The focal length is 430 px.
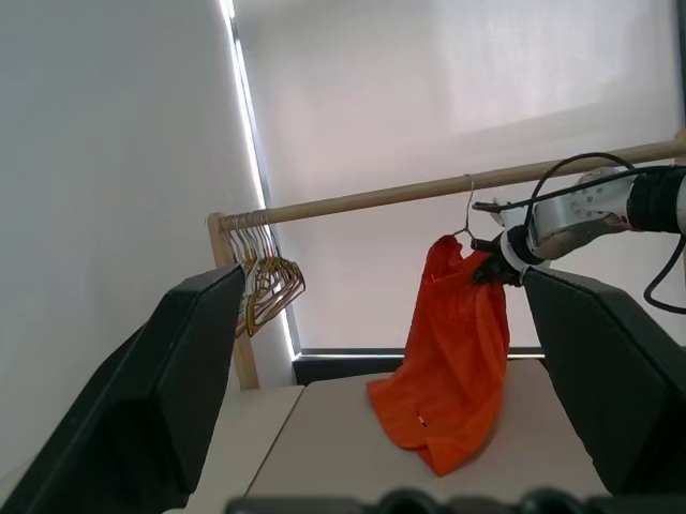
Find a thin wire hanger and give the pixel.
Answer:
(466, 227)

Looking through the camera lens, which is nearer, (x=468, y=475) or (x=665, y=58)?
(x=468, y=475)

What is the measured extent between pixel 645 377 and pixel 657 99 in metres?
1.419

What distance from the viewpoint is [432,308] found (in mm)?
610

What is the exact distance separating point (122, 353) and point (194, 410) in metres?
0.016

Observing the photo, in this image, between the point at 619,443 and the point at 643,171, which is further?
the point at 643,171

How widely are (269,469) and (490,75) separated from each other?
1.203 metres

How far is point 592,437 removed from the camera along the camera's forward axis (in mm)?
78

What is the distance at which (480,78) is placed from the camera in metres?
1.248

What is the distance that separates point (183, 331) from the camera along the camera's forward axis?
0.070 meters

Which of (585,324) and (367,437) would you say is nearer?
(585,324)

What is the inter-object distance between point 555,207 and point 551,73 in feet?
3.112

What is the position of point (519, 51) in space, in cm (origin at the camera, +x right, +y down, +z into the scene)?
(51.0, -59.9, 120.5)

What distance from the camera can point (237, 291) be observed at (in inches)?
3.93

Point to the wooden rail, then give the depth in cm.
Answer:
[428, 189], 71.3 cm

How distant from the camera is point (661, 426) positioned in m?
0.062

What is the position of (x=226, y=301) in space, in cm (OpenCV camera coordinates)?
(-2.5, 0.9, 9.1)

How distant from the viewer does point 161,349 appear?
66mm

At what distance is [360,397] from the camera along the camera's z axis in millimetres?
663
